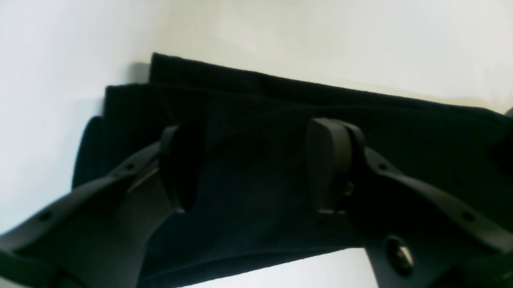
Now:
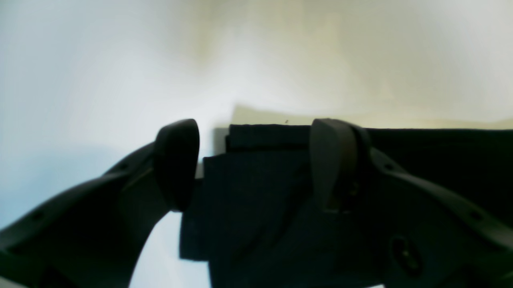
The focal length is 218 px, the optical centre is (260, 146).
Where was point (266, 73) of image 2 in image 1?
[206, 21]
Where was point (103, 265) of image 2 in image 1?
on the gripper
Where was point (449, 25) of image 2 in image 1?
out of view
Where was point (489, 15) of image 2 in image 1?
out of view
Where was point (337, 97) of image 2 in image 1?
[290, 54]
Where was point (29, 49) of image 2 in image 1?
out of view
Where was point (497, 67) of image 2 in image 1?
[451, 31]
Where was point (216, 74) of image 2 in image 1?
[142, 19]
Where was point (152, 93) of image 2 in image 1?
[53, 38]
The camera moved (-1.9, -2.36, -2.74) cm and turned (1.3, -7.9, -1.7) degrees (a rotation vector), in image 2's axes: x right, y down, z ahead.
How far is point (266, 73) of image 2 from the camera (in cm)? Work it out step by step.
Same point in image 1: (206, 21)
Lens distortion: small
Corrected for the turn = (206, 21) rotated by (-1.3, 7.9, 1.7) degrees = (241, 29)
Parallax in y = 29 - 73 = -44 px
Pixels from centre = 29 - 146 = -117 px
Depth = (focal length * move down - pixels from centre * move ahead) / parallax = (218 * (-2.36) - (-117) * (-2.74)) / (-44) = (-514.48 - 320.58) / (-44) = -835.06 / (-44) = 19.0 cm
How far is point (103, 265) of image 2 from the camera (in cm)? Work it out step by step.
Same point in image 1: it moves with the camera, so can't triangulate
Depth ~ 6.2 cm
